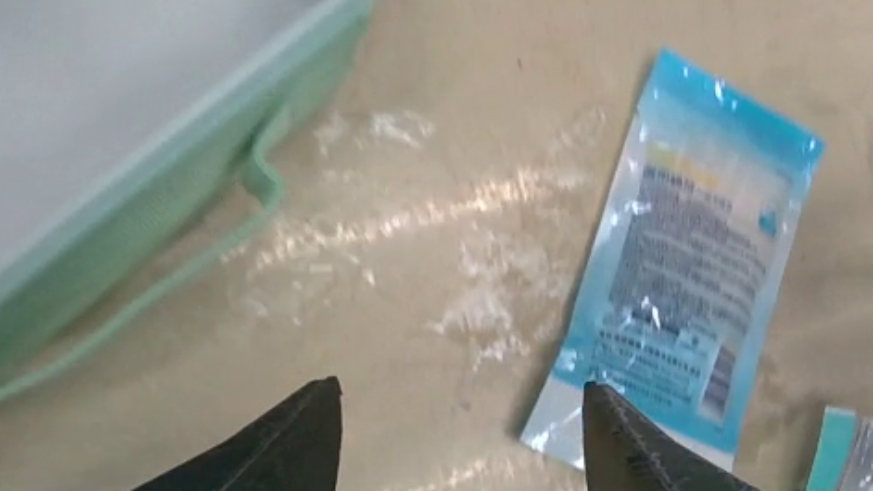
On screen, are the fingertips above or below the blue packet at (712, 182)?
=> In the photo, the fingertips are below the blue packet at (712, 182).
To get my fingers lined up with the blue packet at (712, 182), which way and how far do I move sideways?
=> Should be 10.1 cm right.
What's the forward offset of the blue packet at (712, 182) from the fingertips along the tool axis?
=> Close to 15.6 cm.
